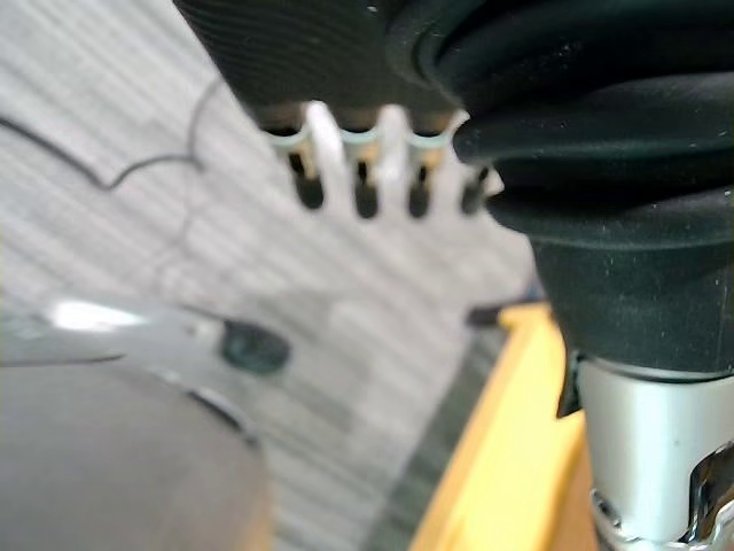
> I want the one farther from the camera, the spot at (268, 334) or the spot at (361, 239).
My answer is the spot at (361, 239).
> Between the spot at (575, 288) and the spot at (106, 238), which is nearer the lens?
That would be the spot at (575, 288).
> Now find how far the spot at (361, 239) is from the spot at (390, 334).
Straight line: 18.3 centimetres.
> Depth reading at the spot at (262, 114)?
10.4 centimetres, roughly.
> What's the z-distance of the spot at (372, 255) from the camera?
Estimated at 63.8 centimetres.
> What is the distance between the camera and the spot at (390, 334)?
The depth is 63.5 centimetres.
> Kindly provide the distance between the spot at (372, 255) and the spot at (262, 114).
It comes to 53.4 centimetres.
